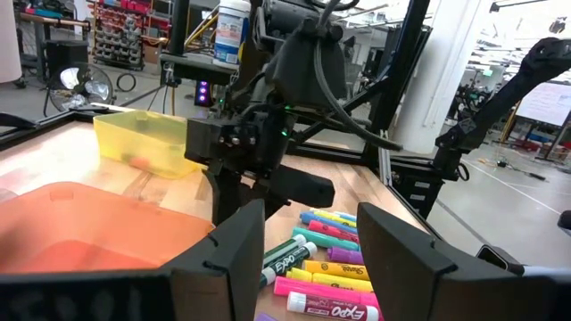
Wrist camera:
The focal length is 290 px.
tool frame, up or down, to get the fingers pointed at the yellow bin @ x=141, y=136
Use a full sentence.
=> In the tool frame, pointing straight at the yellow bin @ x=141, y=136 requires the gripper to move down.
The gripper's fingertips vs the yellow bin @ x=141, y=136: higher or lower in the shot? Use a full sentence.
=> The gripper's fingertips are lower in the shot.
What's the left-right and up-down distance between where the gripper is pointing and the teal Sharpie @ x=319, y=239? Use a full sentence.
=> To aim the arm at the teal Sharpie @ x=319, y=239, jog it 3.3 centimeters to the right and 17.9 centimeters down.
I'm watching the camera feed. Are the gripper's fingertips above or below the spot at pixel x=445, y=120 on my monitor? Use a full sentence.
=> The gripper's fingertips appear below the spot at pixel x=445, y=120 in the image.
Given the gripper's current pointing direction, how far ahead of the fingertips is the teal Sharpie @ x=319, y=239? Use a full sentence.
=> The remaining forward travel before the fingers are even with the teal Sharpie @ x=319, y=239 is 24.2 centimeters.
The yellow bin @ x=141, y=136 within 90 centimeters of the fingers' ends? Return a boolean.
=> True
